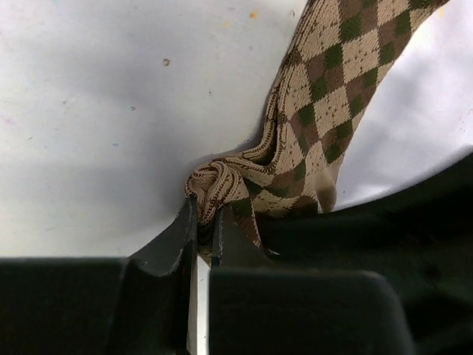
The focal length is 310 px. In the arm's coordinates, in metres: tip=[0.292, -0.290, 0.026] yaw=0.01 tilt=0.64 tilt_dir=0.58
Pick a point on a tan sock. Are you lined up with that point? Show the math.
Tan sock: at (356, 26)
Going straight down, the gripper lands at: (195, 188)
Offset right in the image ≈ 0.090 m
Offset up in the image ≈ 0.075 m
Image right, in the arm's axes = (cos(yaw), sin(yaw)) = (cos(0.01), sin(0.01)) = (1.000, 0.010)
Image up, in the arm's axes = (-sin(yaw), cos(yaw)) = (-0.010, 1.000)
Move = offset right × image right + offset up × image up = 0.090 × (1.000, 0.010) + 0.075 × (-0.010, 1.000) = (0.089, 0.076) m
New position = tip + move = (0.292, -0.290) + (0.089, 0.076) = (0.381, -0.214) m
Distance to move = √(0.089² + 0.076²) = 0.117 m
Lined up (within 0.02 m)? 0.117 ≥ 0.02, so no
